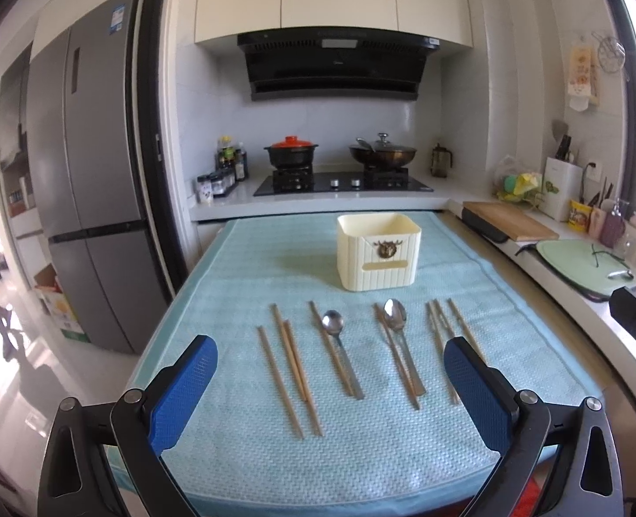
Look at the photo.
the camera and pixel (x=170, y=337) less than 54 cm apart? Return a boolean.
true
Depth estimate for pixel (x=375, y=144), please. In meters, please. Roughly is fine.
roughly 1.11 m
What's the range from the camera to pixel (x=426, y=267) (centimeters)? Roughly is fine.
roughly 62 cm
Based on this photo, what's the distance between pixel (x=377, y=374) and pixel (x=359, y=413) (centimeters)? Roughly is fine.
roughly 7 cm
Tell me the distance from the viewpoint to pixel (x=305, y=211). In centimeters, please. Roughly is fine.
roughly 97 cm
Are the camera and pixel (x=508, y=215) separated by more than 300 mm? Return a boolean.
true
